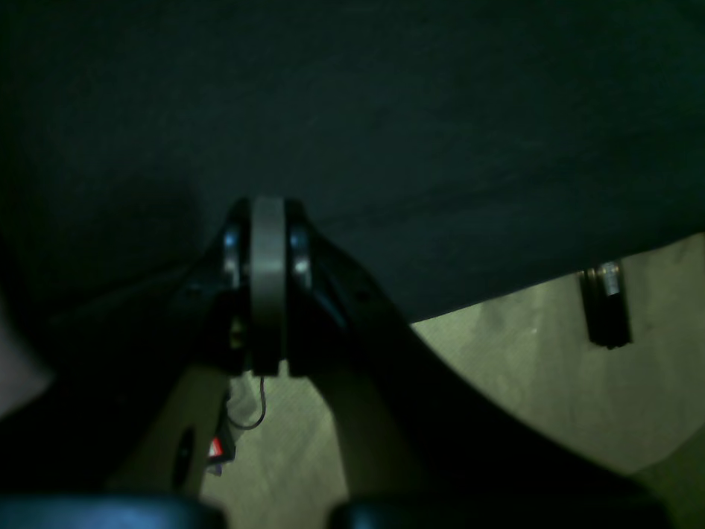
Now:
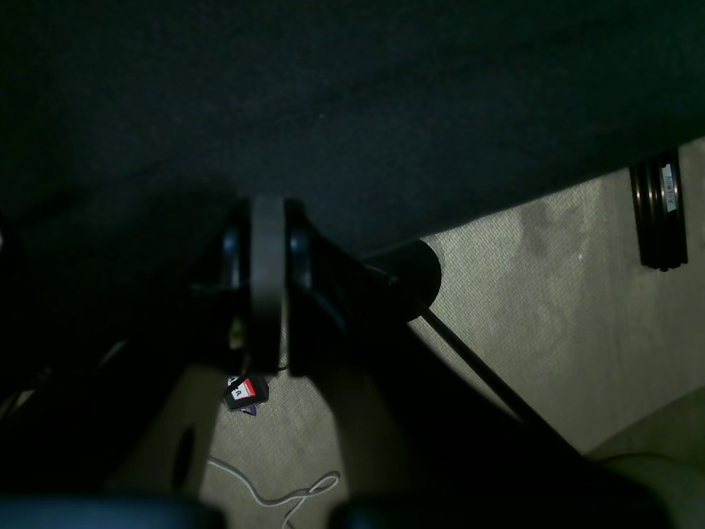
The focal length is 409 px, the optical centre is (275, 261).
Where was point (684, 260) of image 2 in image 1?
[629, 340]
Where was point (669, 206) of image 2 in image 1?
[611, 290]
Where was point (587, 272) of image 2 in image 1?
[542, 346]
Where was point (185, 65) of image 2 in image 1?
[175, 203]
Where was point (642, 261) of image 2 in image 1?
[590, 338]
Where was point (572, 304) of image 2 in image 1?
[529, 376]
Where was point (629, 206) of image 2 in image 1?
[576, 287]
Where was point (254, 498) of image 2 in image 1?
out of view
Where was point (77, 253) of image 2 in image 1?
[75, 336]
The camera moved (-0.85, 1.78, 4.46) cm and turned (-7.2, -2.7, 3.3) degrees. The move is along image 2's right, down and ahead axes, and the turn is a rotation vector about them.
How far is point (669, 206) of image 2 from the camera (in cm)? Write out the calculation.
Same point in image 1: (611, 290)
Lens distortion: small
With the camera's turn undone = (611, 290) rotated by (7.2, 2.7, -3.3) degrees = (645, 218)
Shift in x = 645 - 669 = -24 px
Pixels from centre = 645 - 275 = 370 px
Depth = (focal length × move right - pixels from centre × move ahead) / shift = (409 × (-0.85) - 370 × 4.46) / (-24) = (-347.65 - 1650.2) / (-24) = -1997.85 / (-24) = 83.2 cm
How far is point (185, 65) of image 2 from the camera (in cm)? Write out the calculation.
Same point in image 1: (175, 203)
Lens distortion: small
With the camera's turn undone = (175, 203) rotated by (7.2, 2.7, -3.3) degrees = (188, 156)
Shift in y = 156 - 65 = 91 px
Pixels from centre = 156 - 261 = -105 px
Depth = (focal length × move down - pixels from centre × move ahead) / shift = (409 × 1.78 - (-105) × 4.46) / 91 = (728.02 - (-468.3)) / 91 = 1196.32 / 91 = 13.1 cm
